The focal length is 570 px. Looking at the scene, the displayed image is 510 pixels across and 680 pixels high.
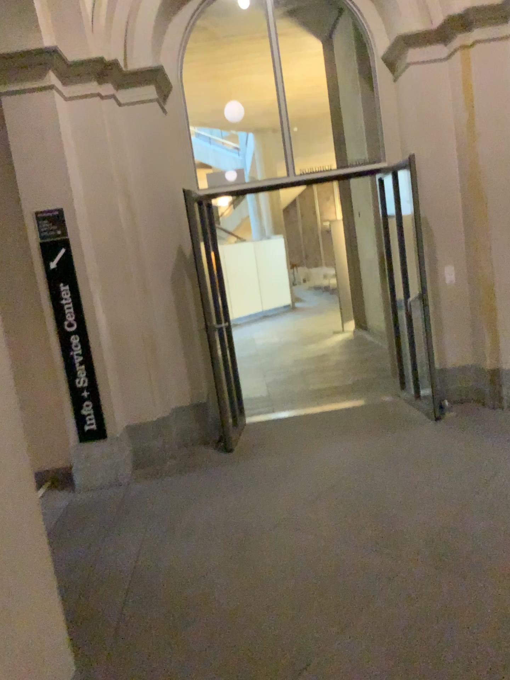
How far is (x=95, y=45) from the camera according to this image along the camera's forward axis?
13.9 feet

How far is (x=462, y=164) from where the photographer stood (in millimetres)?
4668

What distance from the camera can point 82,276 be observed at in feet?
13.5

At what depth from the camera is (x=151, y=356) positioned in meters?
4.59

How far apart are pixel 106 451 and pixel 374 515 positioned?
205 centimetres

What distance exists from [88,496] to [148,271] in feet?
5.93

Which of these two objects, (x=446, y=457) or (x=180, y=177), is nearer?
(x=446, y=457)

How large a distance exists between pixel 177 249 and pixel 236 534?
8.36 feet

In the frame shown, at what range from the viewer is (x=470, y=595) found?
2.48m

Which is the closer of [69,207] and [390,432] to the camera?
[69,207]

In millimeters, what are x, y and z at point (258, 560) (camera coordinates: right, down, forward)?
(20, 1195, 2984)

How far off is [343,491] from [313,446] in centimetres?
92

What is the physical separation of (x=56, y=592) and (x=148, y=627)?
722 millimetres

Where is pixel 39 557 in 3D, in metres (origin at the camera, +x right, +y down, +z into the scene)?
(-0.64, 0.67, 1.70)

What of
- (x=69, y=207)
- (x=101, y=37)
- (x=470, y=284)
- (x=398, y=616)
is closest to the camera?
(x=398, y=616)

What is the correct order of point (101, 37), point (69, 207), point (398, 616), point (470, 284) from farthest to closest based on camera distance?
point (470, 284), point (101, 37), point (69, 207), point (398, 616)

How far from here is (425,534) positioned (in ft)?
9.96

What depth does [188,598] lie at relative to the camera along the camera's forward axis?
8.94 feet

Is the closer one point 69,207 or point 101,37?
point 69,207

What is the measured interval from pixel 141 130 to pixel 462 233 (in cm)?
277

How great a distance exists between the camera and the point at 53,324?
172 inches

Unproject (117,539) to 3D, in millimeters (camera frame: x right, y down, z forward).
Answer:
(-831, 1255, 3457)

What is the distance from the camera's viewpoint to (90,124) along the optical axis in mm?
4195
